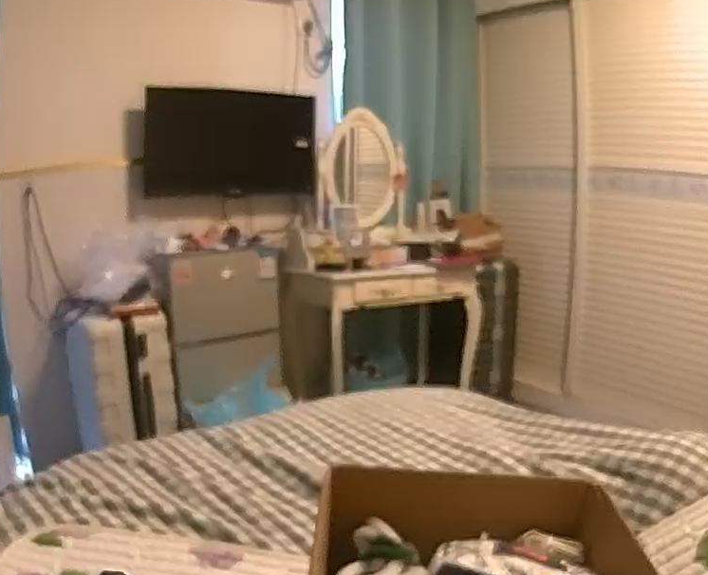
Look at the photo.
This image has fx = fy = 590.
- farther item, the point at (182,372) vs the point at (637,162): the point at (637,162)
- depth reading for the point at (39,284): 1.91 m
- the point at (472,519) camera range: 0.42 m
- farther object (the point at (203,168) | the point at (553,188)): the point at (553,188)
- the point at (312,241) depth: 2.36 m
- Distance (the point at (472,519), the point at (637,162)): 2.26 m
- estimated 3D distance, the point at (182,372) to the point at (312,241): 0.78 m
